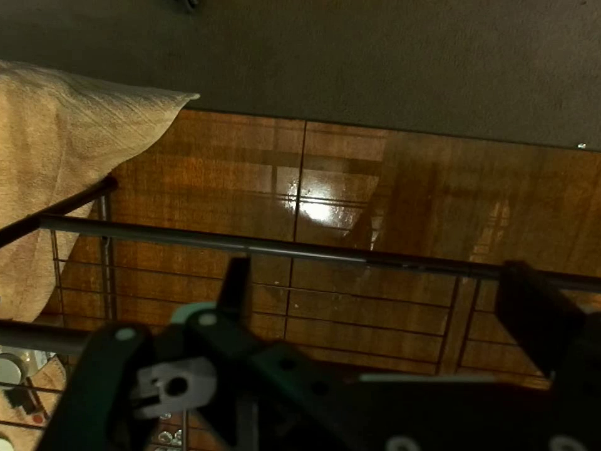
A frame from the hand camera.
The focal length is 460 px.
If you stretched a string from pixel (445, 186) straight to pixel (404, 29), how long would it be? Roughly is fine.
About 0.17m.
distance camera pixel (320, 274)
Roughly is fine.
About 0.57m.
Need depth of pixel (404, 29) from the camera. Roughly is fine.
About 0.47m.
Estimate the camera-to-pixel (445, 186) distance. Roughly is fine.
About 0.52m.
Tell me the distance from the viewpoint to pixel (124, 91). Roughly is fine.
About 0.51m.
